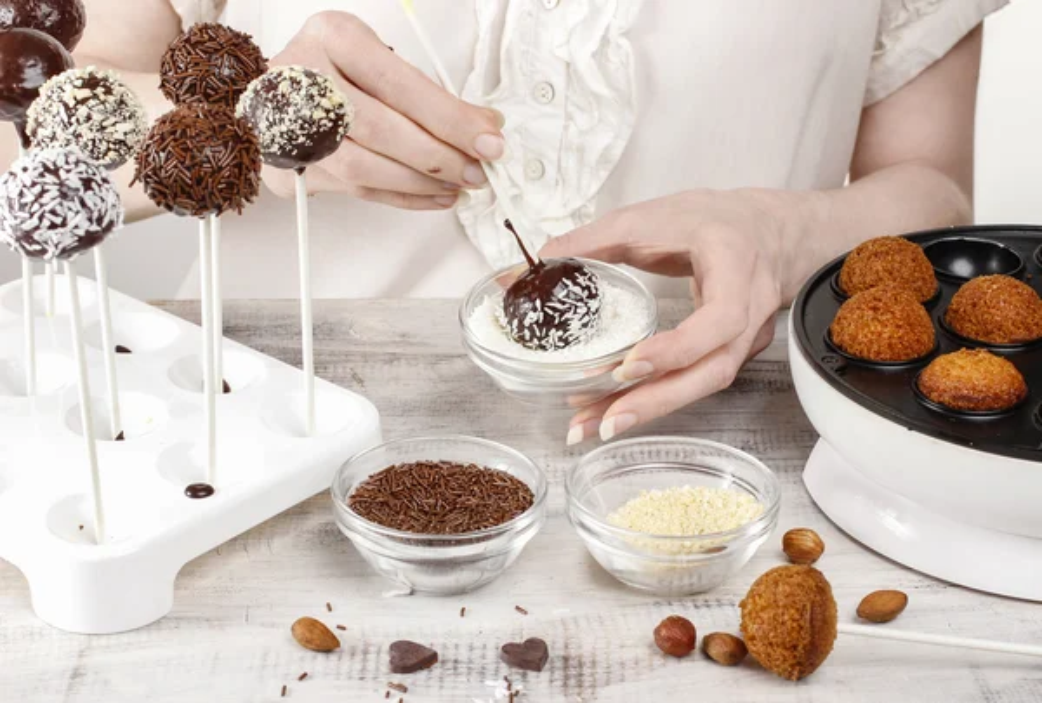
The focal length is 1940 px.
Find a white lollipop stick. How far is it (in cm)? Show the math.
Location: (85, 400)
Edges: (72, 264), (103, 542)
Apparent size = sqrt((103 - 72)^2 + (542 - 264)^2) = 280 px
True size: about 9.0 cm
Distance from the camera = focal length * true size / apparent size = 1940 * 9.0 / 280 = 62.4 cm
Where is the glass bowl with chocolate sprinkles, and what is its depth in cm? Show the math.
Location: (440, 511)
Edges: (334, 511), (544, 511)
Apparent size = 544 - 334 = 210 px
True size: about 7.3 cm
Distance from the camera = focal length * true size / apparent size = 1940 * 7.3 / 210 = 67.4 cm
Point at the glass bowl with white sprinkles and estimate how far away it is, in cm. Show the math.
Location: (672, 511)
Edges: (568, 507), (777, 516)
Apparent size = sqrt((777 - 568)^2 + (516 - 507)^2) = 209 px
True size: about 7.3 cm
Distance from the camera = focal length * true size / apparent size = 1940 * 7.3 / 209 = 67.8 cm
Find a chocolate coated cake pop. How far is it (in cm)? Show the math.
Location: (553, 302)
Edges: (504, 327), (600, 280)
Apparent size = sqrt((600 - 504)^2 + (327 - 280)^2) = 107 px
True size: about 4.1 cm
Distance from the camera = focal length * true size / apparent size = 1940 * 4.1 / 107 = 74.3 cm
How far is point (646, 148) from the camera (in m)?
0.93
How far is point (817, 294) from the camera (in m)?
0.75
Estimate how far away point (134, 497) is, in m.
0.67
